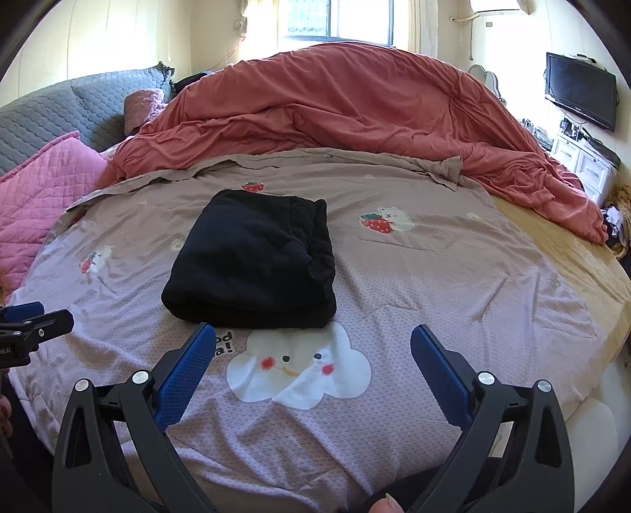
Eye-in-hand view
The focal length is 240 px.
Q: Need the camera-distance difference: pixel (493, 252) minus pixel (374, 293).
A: 5.8 centimetres
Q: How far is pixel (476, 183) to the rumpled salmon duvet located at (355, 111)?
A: 41.8 centimetres
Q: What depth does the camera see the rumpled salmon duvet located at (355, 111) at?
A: 63.2 centimetres
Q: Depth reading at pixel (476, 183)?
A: 55.1 centimetres
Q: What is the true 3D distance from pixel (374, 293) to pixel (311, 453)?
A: 19.5 centimetres
